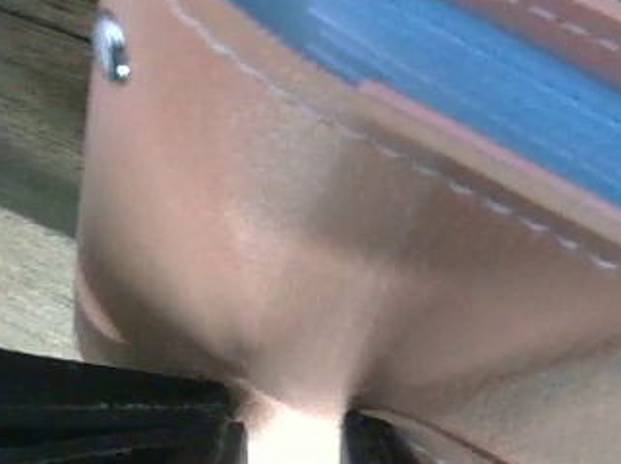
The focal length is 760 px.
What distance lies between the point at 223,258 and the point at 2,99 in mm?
37

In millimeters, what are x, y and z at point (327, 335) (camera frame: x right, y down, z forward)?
(2, 11, 85)

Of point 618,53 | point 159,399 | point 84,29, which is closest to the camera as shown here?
point 618,53

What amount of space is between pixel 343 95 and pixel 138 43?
0.067 feet

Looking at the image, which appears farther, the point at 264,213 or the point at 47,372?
the point at 47,372

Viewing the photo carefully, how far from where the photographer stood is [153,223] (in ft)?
0.282

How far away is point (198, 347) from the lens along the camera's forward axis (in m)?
0.102

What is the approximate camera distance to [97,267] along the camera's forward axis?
10.3 cm

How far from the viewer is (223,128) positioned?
0.226ft

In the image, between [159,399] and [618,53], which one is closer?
[618,53]

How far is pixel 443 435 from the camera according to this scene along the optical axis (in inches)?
3.48

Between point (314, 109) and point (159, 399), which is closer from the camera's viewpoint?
point (314, 109)

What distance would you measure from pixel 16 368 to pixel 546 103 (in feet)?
0.242

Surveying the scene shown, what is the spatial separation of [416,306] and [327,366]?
0.019m

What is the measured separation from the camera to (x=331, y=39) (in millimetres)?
63

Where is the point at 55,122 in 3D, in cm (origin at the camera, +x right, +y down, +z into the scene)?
(-3.2, -1.4, 9.4)

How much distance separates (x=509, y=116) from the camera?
6.2cm

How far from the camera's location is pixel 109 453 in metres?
0.098

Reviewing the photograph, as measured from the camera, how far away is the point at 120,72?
0.236 ft

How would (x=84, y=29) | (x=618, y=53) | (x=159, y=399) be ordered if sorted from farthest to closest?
1. (x=159, y=399)
2. (x=84, y=29)
3. (x=618, y=53)

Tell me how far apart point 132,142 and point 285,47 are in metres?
0.024

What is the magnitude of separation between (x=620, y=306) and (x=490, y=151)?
0.017 metres

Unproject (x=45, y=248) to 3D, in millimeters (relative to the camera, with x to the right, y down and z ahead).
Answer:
(-42, 3, 119)
